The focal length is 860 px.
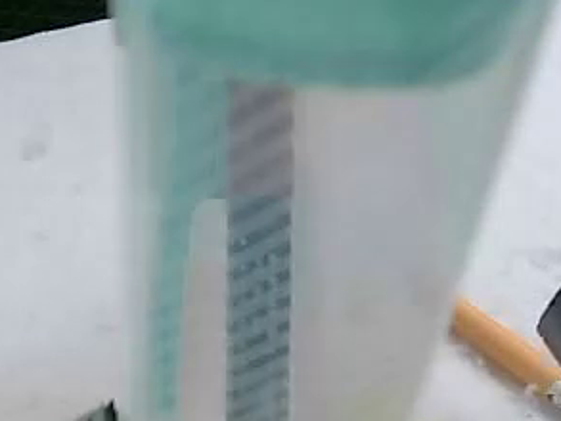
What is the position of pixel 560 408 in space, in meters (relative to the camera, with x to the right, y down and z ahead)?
(0.094, 0.067, 0.302)

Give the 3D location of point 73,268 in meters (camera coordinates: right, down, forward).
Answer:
(-0.084, 0.023, 0.344)

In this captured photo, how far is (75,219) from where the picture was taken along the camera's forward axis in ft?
1.21

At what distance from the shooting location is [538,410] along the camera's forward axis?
0.990ft

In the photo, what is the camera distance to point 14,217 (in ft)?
1.21

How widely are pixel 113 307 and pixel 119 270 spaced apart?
21 mm

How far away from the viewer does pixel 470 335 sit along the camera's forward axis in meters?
0.32

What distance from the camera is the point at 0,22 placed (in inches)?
28.06

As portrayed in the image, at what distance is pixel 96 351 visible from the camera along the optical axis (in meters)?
0.31

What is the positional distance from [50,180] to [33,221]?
0.100 ft

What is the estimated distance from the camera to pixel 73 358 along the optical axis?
0.30 m

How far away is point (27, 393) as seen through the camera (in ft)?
0.95

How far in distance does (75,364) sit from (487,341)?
0.484 feet

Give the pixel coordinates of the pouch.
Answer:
(307, 389)
